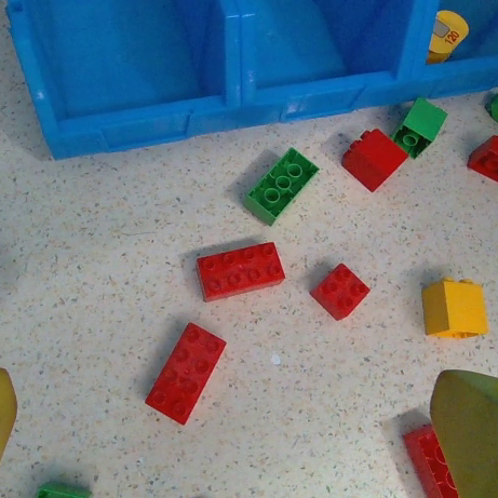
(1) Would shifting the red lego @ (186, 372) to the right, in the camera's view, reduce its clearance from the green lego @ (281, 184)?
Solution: Yes
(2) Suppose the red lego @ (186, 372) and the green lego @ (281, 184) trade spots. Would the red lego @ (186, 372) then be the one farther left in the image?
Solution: No
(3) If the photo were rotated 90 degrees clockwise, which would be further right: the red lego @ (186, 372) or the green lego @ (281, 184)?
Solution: The green lego
